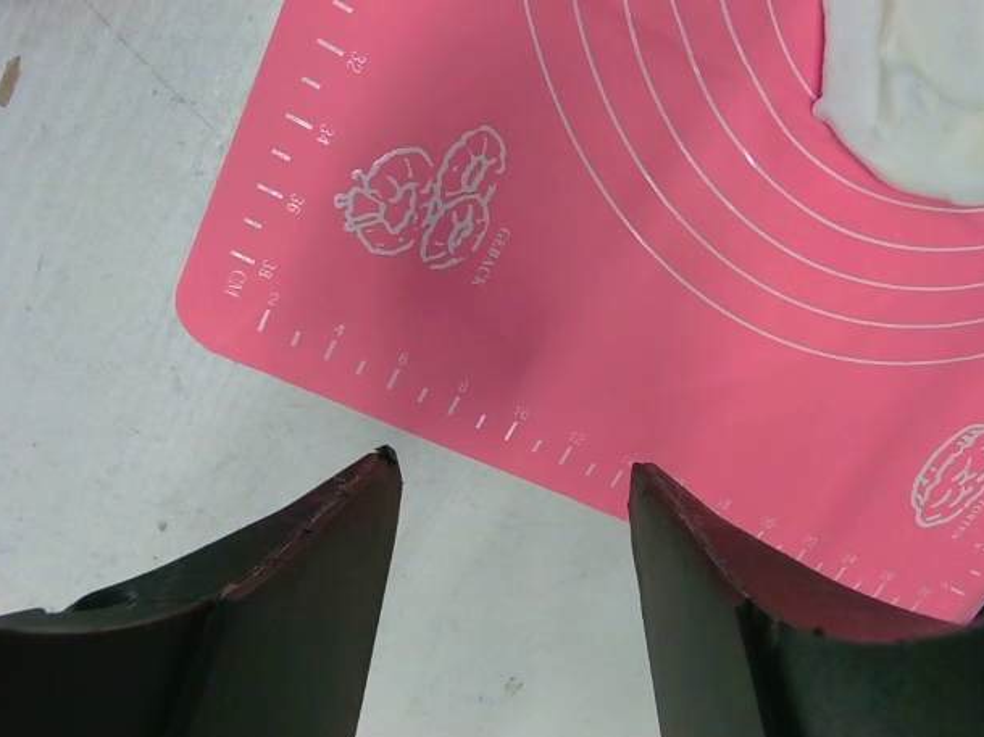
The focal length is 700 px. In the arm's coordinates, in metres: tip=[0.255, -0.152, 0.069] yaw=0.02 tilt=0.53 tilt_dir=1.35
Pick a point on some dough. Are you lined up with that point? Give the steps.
Dough: pixel (963, 79)
Going straight down, the gripper lands at: (491, 376)
Offset right in the image ~ 0.127 m
Offset up in the image ~ 0.081 m
Image right, in the arm's axes = (cos(yaw), sin(yaw)) = (cos(0.02), sin(0.02)) = (1.000, 0.020)
Image up, in the arm's axes = (-sin(yaw), cos(yaw)) = (-0.020, 1.000)
Move = offset right * image right + offset up * image up = 0.127 * (1.000, 0.020) + 0.081 * (-0.020, 1.000) = (0.125, 0.084) m
Goal = tip + move = (0.255, -0.152) + (0.125, 0.084) = (0.380, -0.068) m
Distance to move = sqrt(0.125**2 + 0.084**2) = 0.151 m
Lined up (within 0.02 m)? 0.151 >= 0.02, so no
